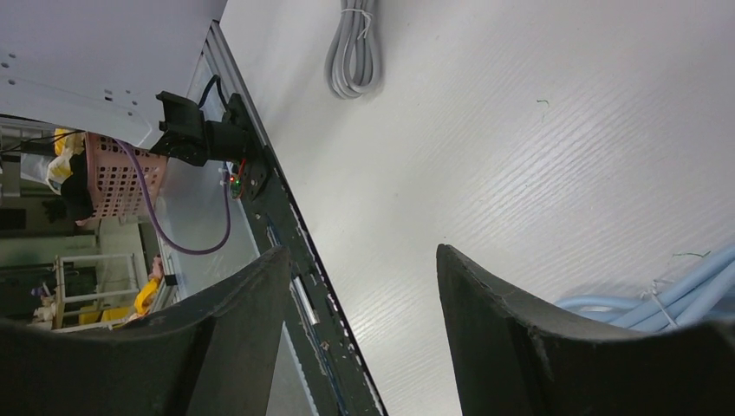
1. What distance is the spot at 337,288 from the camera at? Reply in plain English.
The range from the camera to the spot at 337,288 is 453 millimeters.
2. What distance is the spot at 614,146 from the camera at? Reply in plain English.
The range from the camera to the spot at 614,146 is 243 millimeters.
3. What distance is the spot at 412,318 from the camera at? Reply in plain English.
The range from the camera to the spot at 412,318 is 367 millimeters.
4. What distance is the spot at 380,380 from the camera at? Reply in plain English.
The range from the camera to the spot at 380,380 is 399 millimeters.
